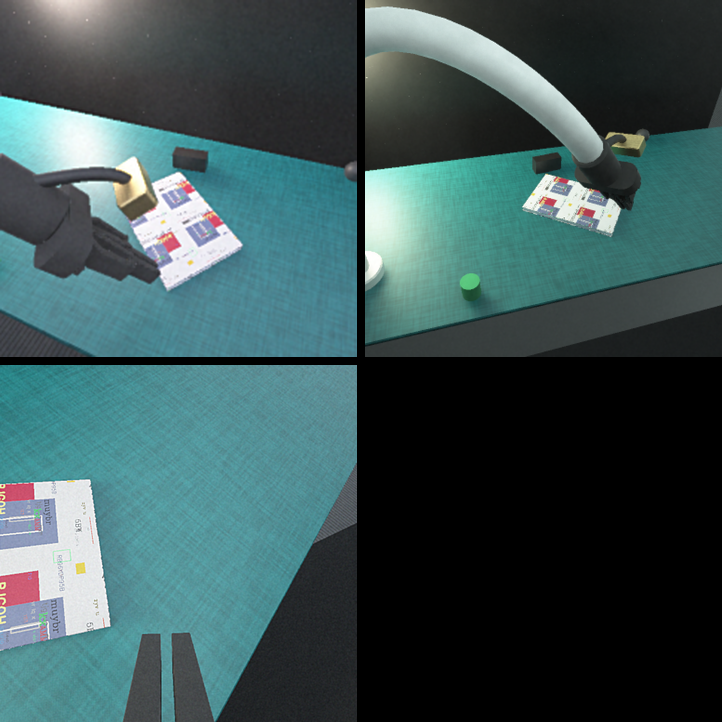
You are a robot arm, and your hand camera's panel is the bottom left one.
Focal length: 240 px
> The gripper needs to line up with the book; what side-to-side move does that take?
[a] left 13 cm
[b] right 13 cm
a
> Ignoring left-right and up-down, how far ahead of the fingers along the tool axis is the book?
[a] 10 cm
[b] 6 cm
a
